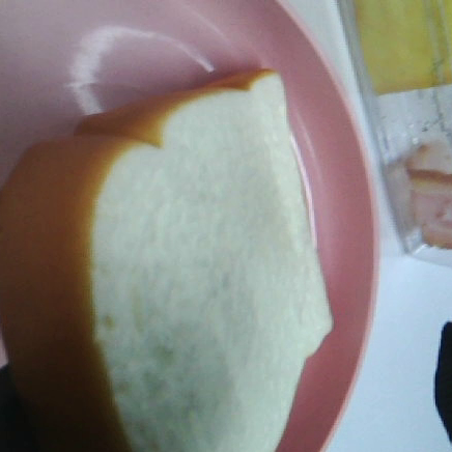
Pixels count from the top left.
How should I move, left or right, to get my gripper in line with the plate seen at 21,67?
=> Going by the photo, left.
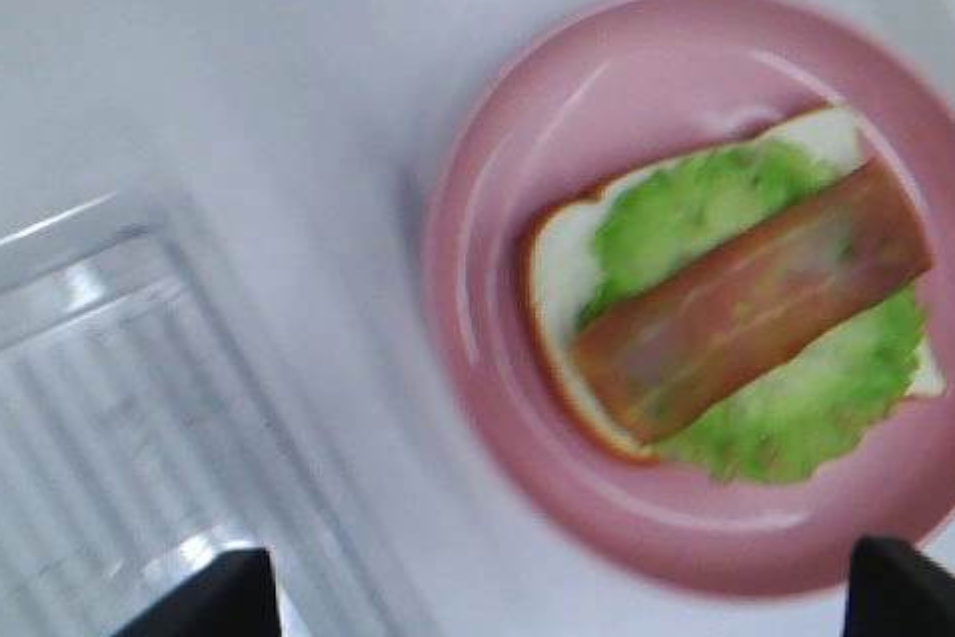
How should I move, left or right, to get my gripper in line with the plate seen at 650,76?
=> Going by the photo, right.
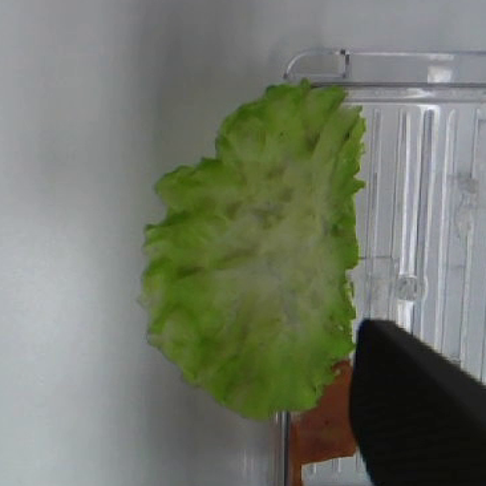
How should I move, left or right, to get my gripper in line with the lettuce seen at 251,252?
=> Going by the photo, right.
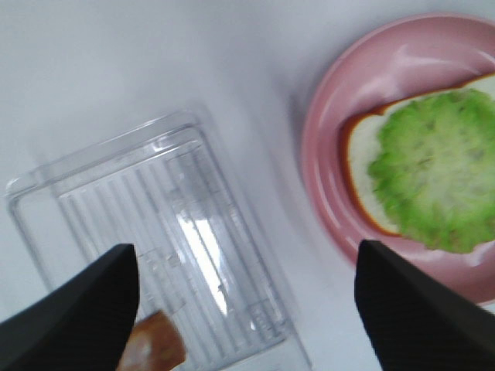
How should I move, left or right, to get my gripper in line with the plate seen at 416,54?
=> Going by the photo, right.
